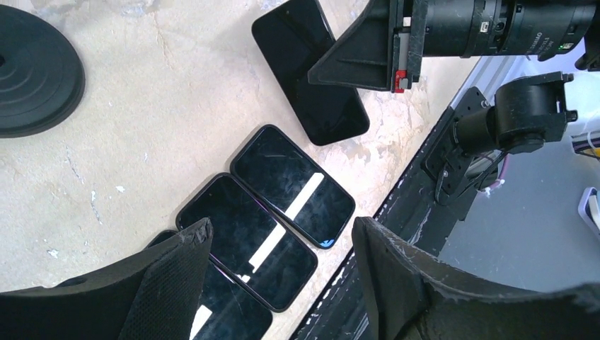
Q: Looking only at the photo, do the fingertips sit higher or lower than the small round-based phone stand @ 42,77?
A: lower
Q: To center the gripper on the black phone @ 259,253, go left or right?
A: left
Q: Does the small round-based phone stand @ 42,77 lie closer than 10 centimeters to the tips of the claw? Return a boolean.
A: false
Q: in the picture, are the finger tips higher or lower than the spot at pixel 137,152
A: lower
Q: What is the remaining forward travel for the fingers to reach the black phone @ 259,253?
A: 7.0 centimeters
